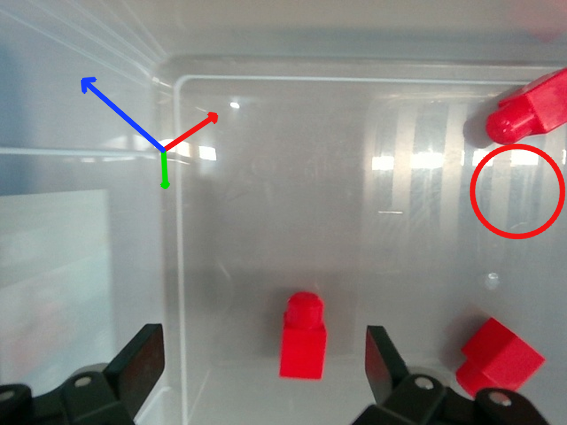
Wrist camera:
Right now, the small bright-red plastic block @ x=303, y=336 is 8 centimeters from the gripper tips.
